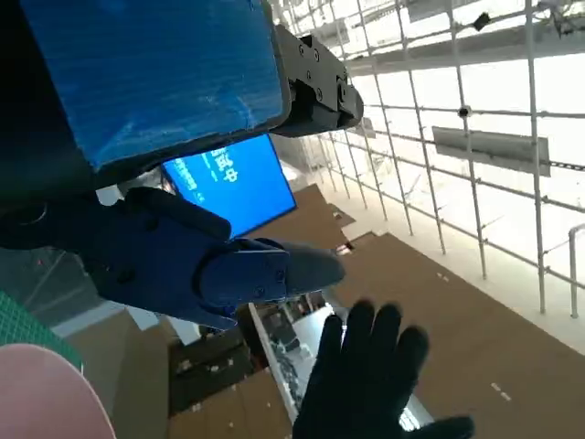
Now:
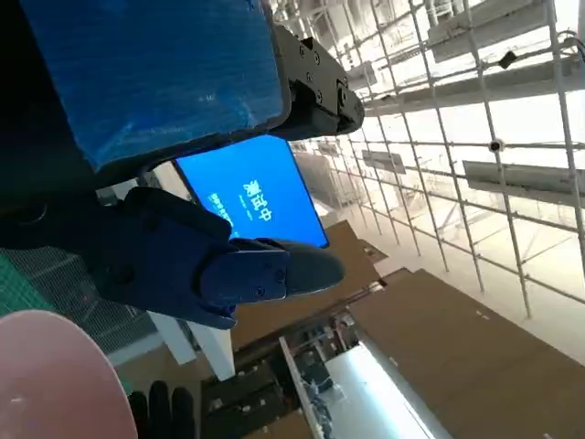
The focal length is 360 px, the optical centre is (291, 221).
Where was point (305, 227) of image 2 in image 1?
[274, 192]
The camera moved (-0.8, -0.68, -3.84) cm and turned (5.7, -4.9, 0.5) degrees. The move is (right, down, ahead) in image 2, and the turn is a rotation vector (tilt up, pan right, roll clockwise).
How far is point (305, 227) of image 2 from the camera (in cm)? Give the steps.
Match in image 1: (274, 192)
Lens distortion: small
Corrected for the turn = (274, 192) rotated by (-5.7, 4.9, -0.5) degrees = (305, 228)
Shift in y = 228 - 227 = 1 px, too small to triangulate
Estimated depth ≈ 125.2 cm
